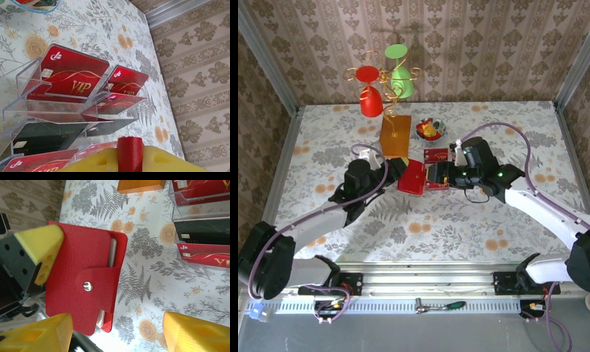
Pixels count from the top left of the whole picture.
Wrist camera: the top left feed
### From the camera's point of view, which is nearer: the cards at (75, 77) or the surface at (18, 104)?
surface at (18, 104)

### Distance of the surface at (36, 46) from the lens (centimeters)?
35.5

### Identify the one closer to the camera: the surface at (144, 75) or the surface at (61, 49).
surface at (61, 49)

### What's the camera depth reading for the surface at (58, 139) (centimeters)?
26.8

